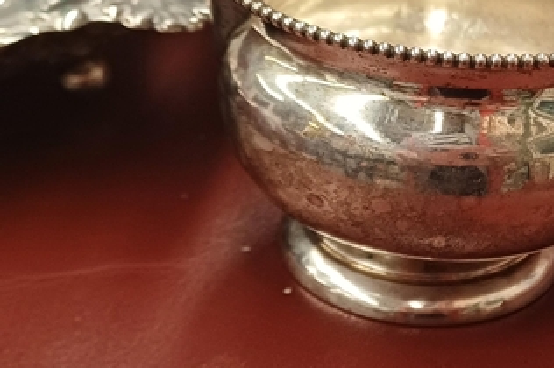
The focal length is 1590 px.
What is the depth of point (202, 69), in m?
0.394
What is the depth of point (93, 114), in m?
0.362
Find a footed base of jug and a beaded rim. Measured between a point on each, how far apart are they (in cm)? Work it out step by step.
Footed base of jug: at (416, 281), depth ~ 30.1 cm
Beaded rim: at (449, 55), depth ~ 26.5 cm
Difference across the image ~ 4.2 cm
Depth difference = 30.1 - 26.5 = 3.6 cm
Total distance = sqrt(difference across the image**2 + depth difference**2) = sqrt(4.2**2 + 3.6**2) = 5.5 cm
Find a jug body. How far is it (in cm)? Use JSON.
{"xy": [437, 151], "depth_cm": 27.3}
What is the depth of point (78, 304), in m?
0.302
